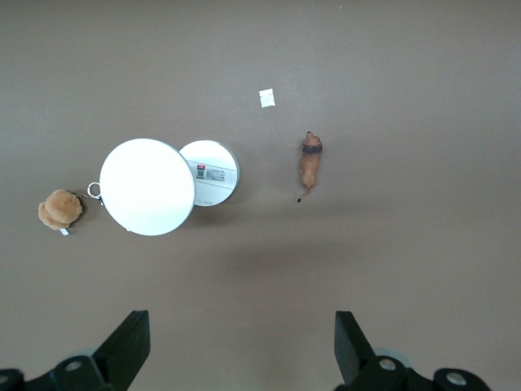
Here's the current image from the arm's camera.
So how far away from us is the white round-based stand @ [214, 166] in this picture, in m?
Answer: 0.560 meters
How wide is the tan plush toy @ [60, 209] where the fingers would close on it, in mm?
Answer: 76 millimeters
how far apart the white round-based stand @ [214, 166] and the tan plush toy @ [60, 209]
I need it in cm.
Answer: 29.9 centimeters
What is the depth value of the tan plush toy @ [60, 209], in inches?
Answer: 22.8 inches
